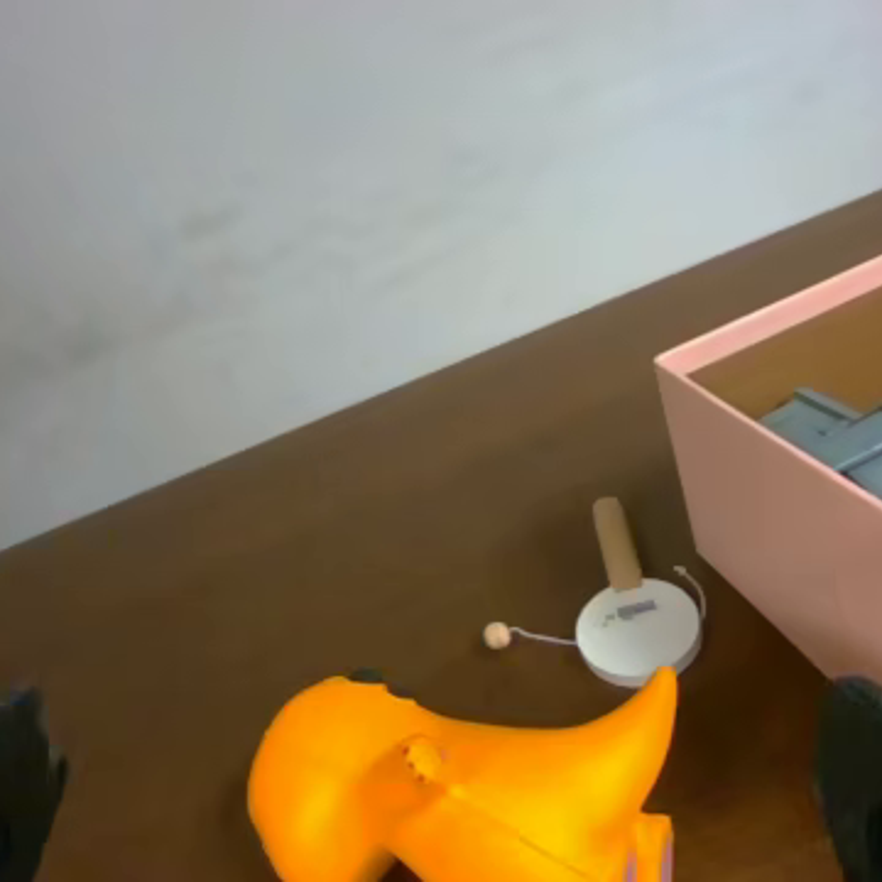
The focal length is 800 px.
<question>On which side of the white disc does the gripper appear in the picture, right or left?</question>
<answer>Left.</answer>
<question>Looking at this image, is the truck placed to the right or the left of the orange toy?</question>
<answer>Right.</answer>
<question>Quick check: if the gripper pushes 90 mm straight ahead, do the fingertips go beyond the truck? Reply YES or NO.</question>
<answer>NO.</answer>
